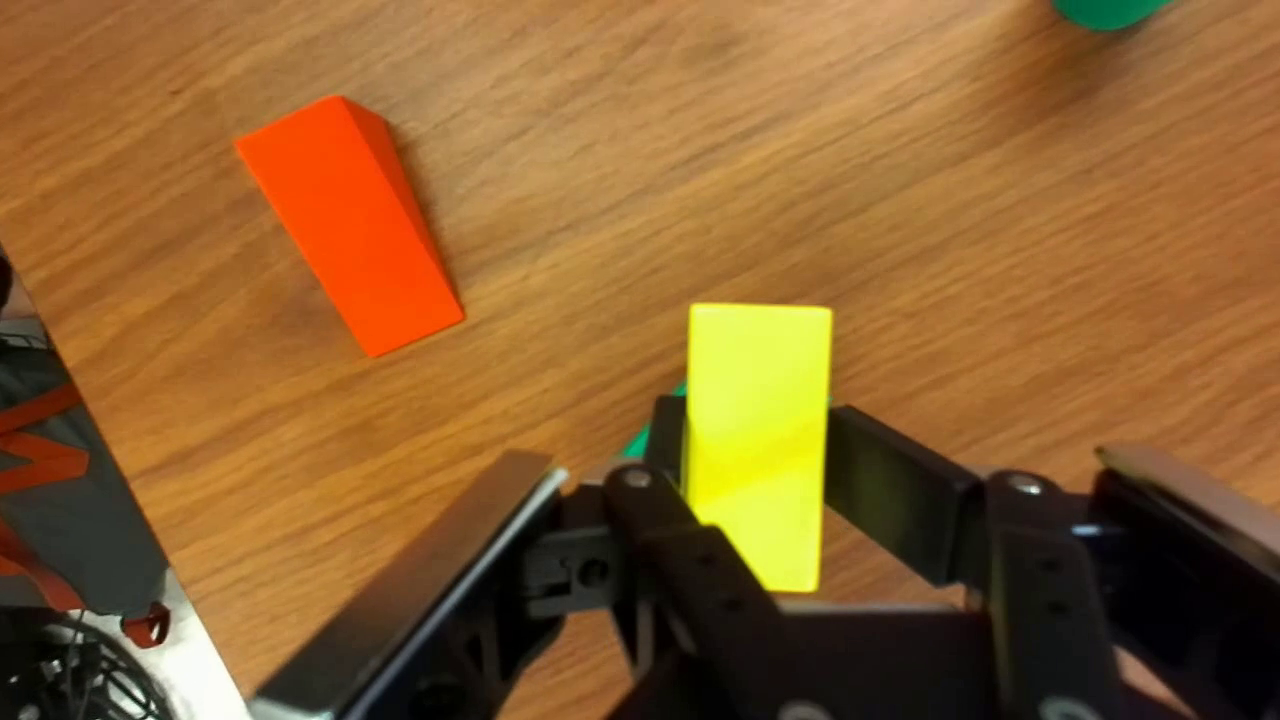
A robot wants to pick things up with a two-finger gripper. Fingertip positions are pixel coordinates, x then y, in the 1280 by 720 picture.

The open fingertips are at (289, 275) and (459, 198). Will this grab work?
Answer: Yes

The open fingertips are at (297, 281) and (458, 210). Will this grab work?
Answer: Yes

